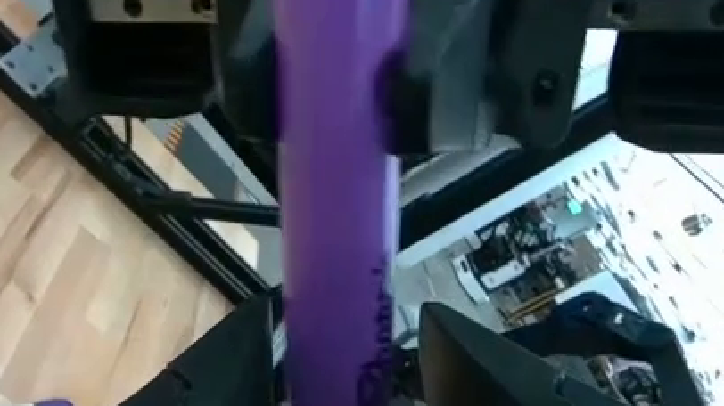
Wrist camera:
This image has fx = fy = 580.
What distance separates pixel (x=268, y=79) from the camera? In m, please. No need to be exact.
0.08
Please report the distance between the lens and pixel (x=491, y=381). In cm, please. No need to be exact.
8
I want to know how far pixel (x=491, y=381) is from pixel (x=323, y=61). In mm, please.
48
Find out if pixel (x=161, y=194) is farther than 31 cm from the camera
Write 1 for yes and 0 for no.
1
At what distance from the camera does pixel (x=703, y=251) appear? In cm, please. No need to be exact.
466
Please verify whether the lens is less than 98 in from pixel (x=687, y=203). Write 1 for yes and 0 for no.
0
